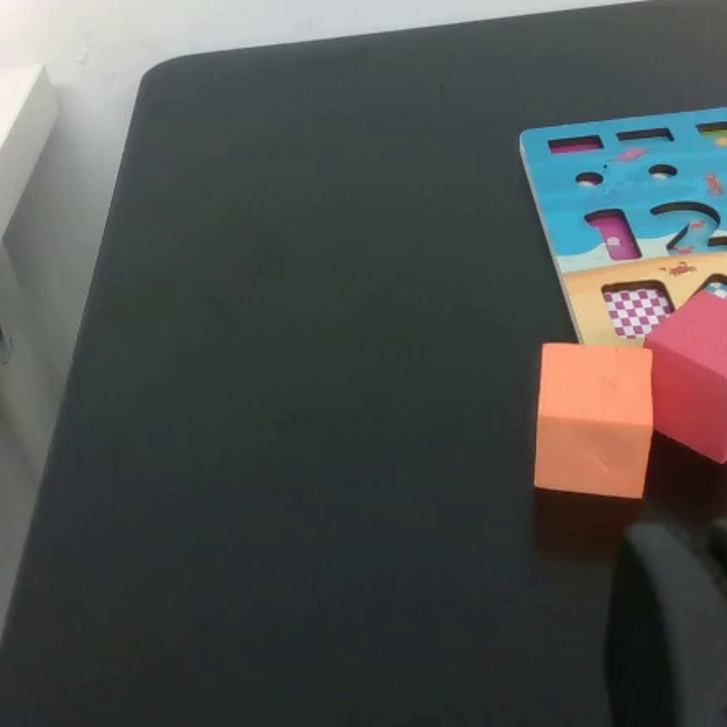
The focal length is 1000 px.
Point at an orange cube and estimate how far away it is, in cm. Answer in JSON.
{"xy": [594, 418], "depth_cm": 33.0}
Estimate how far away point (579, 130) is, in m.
0.531
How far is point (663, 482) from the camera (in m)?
0.346
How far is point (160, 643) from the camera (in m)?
0.322
